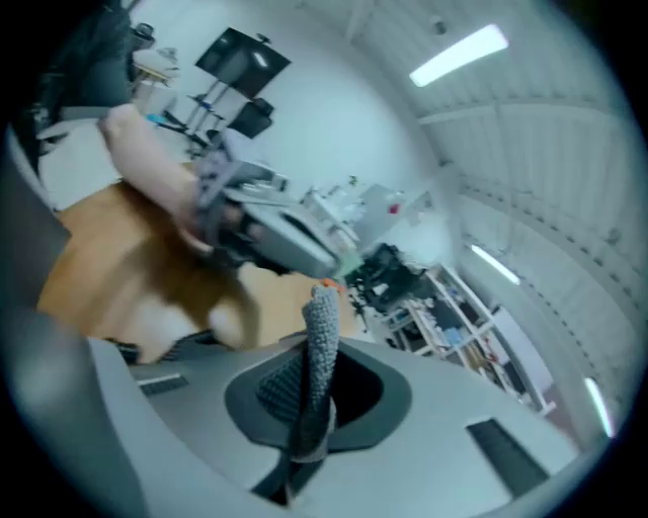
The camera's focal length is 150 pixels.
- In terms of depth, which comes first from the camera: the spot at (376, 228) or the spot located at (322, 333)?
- The nearer one is the spot located at (322, 333).
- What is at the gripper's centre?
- a narrow grey textured strip, perhaps a finger
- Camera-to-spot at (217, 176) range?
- The depth is 4.0in.
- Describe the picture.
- A fisheye wrist-camera view shows a grey textured strip in front, a blurry arm by a handheld device, and a cluttered room with shelves, a wall-side screen and ceiling lights.
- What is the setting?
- a cluttered indoor workspace
